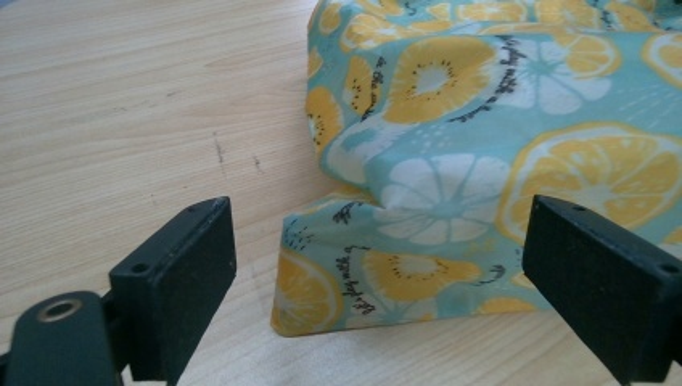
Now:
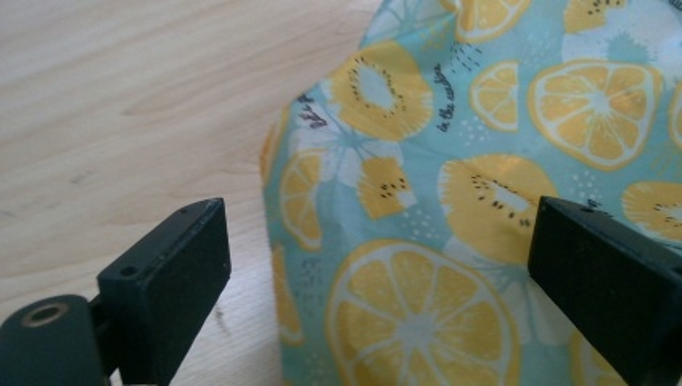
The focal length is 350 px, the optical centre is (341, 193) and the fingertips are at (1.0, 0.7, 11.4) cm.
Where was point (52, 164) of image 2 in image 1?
[155, 87]
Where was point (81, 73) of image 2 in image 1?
[180, 47]
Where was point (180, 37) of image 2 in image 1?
[247, 33]
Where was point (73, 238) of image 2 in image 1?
[163, 121]
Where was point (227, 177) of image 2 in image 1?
[271, 96]
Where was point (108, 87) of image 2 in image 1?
[197, 54]
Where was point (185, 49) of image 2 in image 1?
[250, 38]
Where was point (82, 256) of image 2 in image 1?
[168, 130]
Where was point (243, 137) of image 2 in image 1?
[284, 78]
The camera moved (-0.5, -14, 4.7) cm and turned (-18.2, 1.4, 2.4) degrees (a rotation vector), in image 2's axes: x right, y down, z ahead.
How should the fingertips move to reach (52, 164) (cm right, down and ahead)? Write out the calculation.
Same point in image 1: (155, 87)
Lens distortion: small
Without the rotation = (155, 87) rotated by (18.2, -1.4, -2.4) degrees = (104, -45)
Shift in y = -45 − 164 = -209 px
Pixels from centre = -45 − 193 = -238 px
Depth = (focal length × move down − pixels from centre × move ahead) ÷ shift = (350 × (-14) − (-238) × 4.7) ÷ (-209) = (-4900 − (-1118.6)) ÷ (-209) = -3781.4 ÷ (-209) = 18.1 cm
Right of the camera ≈ -15.1 cm
Down from the camera ≈ -1.5 cm
From the fingertips = (right, down, depth) − fingertips = (-15.1, -1.5, 18.1) − (1.0, 0.7, 11.4) = (-16.1, -2.2, 6.7) cm
If I closed now, would that point be between the fingertips? no
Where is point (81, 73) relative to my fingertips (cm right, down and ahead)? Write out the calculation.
Same point in image 1: (180, 47)
Lens distortion: small
Without the rotation = (180, 47) rotated by (18.2, -1.4, -2.4) degrees = (123, -103)
Shift in y = -103 − 73 = -176 px
Pixels from centre = -103 − 193 = -296 px
Depth = (focal length × move down − pixels from centre × move ahead) ÷ shift = (350 × (-14) − (-296) × 4.7) ÷ (-176) = (-4900 − (-1391.2)) ÷ (-176) = -3508.8 ÷ (-176) = 19.9 cm
Right of the camera ≈ -15.0 cm
Down from the camera ≈ -6.9 cm
From the fingertips = (right, down, depth) − fingertips = (-15.0, -6.9, 19.9) − (1.0, 0.7, 11.4) = (-16.0, -7.6, 8.5) cm
If I closed now, would that point be between the fingertips? no
